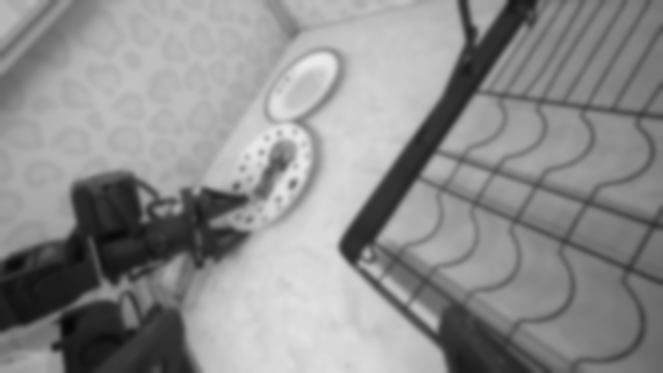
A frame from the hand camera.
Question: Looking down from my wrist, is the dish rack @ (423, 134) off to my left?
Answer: No

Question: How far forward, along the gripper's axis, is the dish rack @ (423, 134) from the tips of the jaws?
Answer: Still 211 mm.

